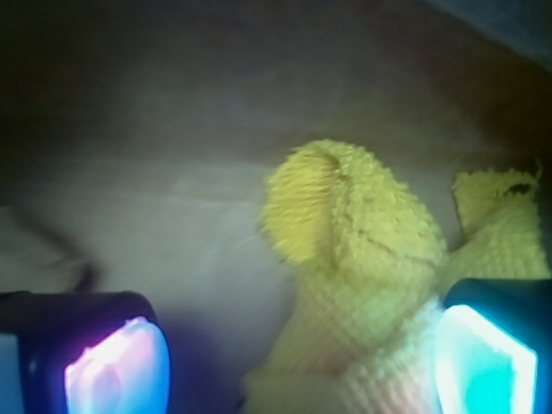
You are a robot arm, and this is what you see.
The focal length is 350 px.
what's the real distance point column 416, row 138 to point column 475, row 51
The distance is about 1.0 inches.
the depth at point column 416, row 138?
Its depth is about 3.6 inches.
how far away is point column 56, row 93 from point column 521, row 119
They're about 4.8 inches apart.
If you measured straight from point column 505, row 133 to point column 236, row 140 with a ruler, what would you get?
I get 2.8 inches.
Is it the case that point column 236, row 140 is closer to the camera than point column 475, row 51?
no
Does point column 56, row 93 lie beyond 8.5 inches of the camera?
no
